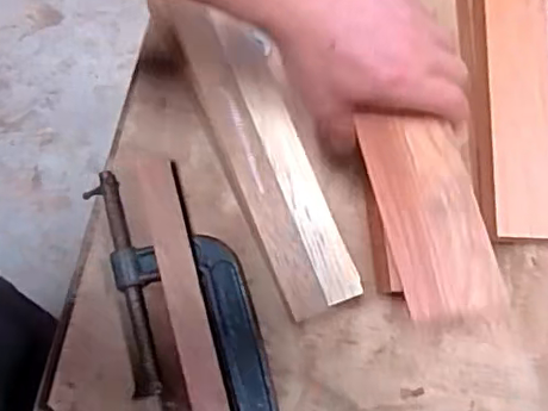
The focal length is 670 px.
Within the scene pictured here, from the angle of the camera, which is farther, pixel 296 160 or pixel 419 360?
pixel 419 360

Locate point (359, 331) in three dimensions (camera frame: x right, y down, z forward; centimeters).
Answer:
(7.6, 11.5, 61.7)

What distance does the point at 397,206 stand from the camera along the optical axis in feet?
1.444

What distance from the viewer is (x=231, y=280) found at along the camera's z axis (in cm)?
60.7

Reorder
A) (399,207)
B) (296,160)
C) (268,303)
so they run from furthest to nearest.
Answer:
(268,303), (296,160), (399,207)

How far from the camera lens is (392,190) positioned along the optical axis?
1.453ft

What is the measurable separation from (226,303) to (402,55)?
0.936 ft

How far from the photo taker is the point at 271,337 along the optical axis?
1.991ft

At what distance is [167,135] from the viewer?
2.083 feet

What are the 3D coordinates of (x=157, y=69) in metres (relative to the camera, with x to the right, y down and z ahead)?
(-0.112, -0.130, 0.641)

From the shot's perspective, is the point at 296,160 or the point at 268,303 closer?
the point at 296,160

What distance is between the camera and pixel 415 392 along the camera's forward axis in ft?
2.000

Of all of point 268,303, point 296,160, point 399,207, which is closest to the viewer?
point 399,207

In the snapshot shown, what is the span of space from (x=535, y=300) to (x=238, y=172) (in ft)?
0.997

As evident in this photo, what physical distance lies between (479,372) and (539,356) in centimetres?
5.7

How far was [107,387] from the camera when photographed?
1.926 feet

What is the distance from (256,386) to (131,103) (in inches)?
11.31

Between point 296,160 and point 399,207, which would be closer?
point 399,207

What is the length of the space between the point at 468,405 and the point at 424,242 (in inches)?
9.80

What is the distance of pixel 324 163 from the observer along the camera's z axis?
2.109ft

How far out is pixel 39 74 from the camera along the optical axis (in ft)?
4.464

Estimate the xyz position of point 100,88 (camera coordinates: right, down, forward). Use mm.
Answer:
(-361, -242, 1380)

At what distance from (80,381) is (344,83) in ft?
1.167
